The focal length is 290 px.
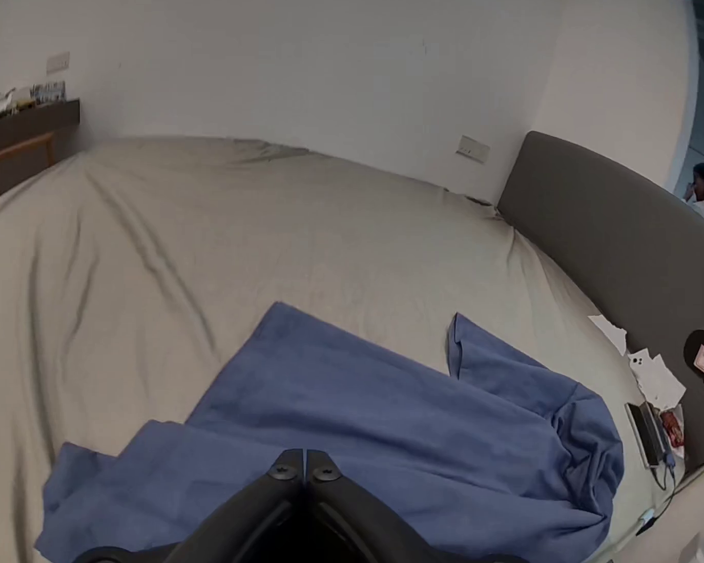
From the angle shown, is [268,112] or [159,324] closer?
[159,324]

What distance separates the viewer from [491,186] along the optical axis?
146.3cm

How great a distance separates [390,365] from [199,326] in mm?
210

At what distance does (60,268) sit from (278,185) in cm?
55.5

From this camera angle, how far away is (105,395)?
0.572ft

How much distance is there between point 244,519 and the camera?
0.169ft

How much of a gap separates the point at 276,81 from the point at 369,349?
1.274 m

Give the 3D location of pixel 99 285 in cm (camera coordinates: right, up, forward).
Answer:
(-31.3, 0.7, 27.3)

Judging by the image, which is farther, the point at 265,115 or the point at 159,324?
the point at 265,115

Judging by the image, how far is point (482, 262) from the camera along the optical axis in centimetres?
70.5

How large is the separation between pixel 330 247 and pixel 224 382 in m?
0.323

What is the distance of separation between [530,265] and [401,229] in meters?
0.485

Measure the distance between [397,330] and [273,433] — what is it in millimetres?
215

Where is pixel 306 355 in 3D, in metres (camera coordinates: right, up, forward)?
(-0.045, -0.074, 0.282)

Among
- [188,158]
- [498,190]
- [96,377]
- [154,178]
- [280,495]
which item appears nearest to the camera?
[280,495]

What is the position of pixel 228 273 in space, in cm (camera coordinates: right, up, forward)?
(-16.3, 1.4, 36.6)

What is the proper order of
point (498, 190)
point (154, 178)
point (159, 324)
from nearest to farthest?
point (159, 324)
point (154, 178)
point (498, 190)

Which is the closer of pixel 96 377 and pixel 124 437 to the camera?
pixel 124 437

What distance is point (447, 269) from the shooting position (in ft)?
1.931

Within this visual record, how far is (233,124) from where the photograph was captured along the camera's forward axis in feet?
3.767

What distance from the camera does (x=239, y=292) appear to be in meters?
0.341

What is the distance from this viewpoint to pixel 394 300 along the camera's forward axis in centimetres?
42.7

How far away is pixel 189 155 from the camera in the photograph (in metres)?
0.840
